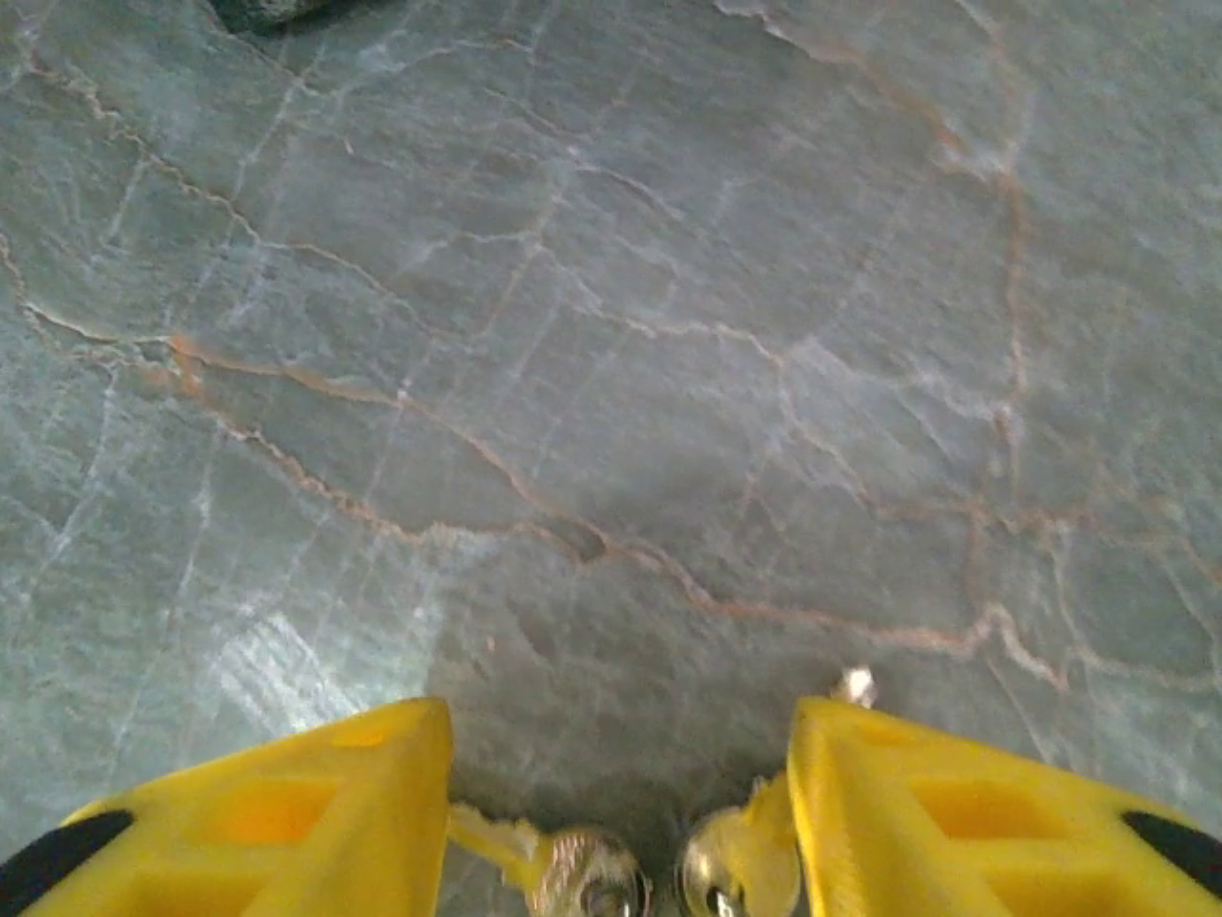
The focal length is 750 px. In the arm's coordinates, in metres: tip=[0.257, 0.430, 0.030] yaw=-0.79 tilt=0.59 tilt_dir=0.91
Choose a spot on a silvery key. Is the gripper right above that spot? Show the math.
Silvery key: at (592, 874)
Where the gripper would land: (627, 715)
Error right in the image ~ -0.005 m
Error up in the image ~ -0.019 m
Image right, in the arm's axes = (cos(yaw), sin(yaw)) = (cos(-0.79), sin(-0.79)) = (0.704, -0.710)
Image up, in the arm's axes = (-sin(yaw), cos(yaw)) = (0.710, 0.704)
Move = error right * image right + error up * image up = -0.005 * (0.704, -0.710) + (-0.019) * (0.710, 0.704) = (-0.017, -0.010) m
Goal = tip + move = (0.257, 0.430) + (-0.017, -0.010) = (0.240, 0.420) m
Length of the move = sqrt((-0.017)**2 + (-0.010)**2) = 0.01972 m
Lined up (within 0.02 m)? 0.01972 < 0.02, so yes
